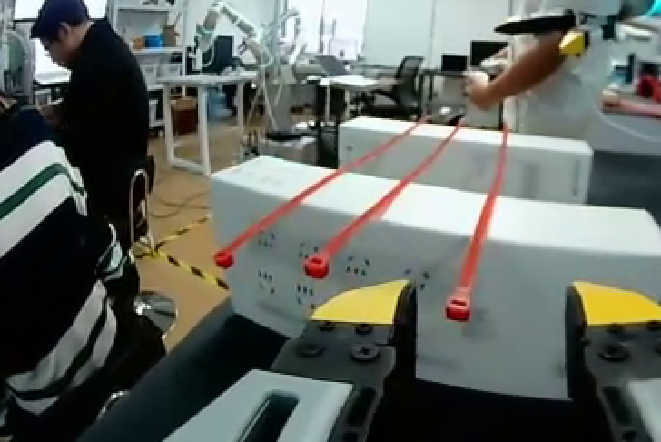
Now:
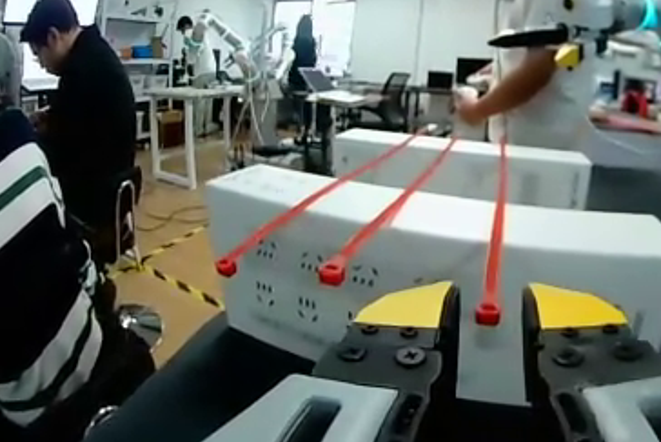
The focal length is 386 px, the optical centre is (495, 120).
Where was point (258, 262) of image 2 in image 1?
[260, 252]
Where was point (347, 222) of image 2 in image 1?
[341, 214]
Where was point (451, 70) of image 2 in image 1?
[465, 53]
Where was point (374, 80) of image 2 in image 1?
[388, 64]
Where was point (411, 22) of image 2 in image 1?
[425, 6]
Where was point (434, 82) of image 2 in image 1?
[449, 65]
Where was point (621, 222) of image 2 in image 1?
[610, 217]
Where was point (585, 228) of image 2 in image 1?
[573, 223]
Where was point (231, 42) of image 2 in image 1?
[244, 29]
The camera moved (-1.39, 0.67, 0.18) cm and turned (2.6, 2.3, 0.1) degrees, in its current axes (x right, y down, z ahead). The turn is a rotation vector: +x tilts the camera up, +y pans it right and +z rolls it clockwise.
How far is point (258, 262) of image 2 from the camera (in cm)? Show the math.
Same point in image 1: (260, 252)
Lens distortion: too large to triangulate
Depth by eye ≈ 18.4 cm
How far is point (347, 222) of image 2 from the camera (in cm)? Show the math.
Same point in image 1: (341, 214)
Lens distortion: too large to triangulate
Depth by eye ≈ 17.5 cm
